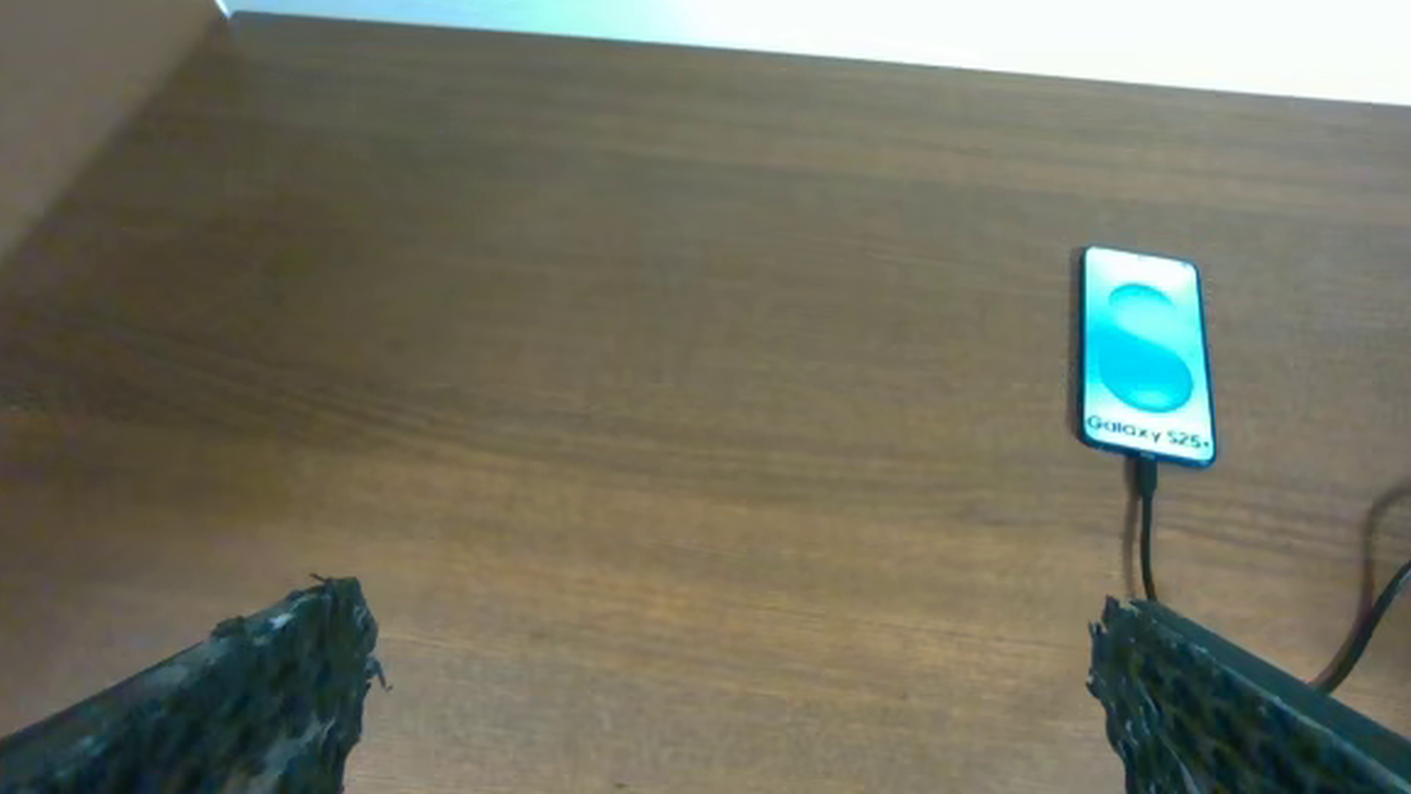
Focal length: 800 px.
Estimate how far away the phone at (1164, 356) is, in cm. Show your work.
True span ≈ 7.7 cm
Endpoints: (1083, 355), (1208, 357)
Span in pixels = √((1208 − 1083)² + (357 − 355)²) = 125 px
Distance = focal length × true span ÷ span in pixels = 800 × 7.7 ÷ 125 = 49.3 cm
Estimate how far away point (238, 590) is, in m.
0.410
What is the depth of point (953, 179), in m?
0.596
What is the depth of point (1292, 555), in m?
0.423
